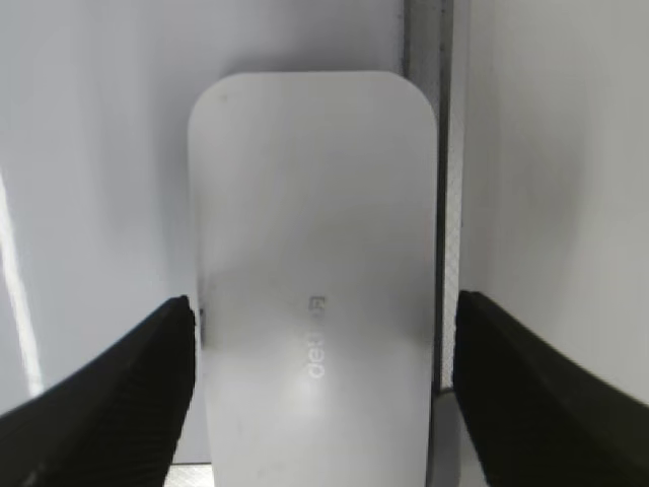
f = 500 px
Can you confirm the jaws are lined up with the eraser to within 2 centimetres?
=> yep
How far in front of the end effector tip, along its axis, is the eraser, in cm?
=> 1.6 centimetres
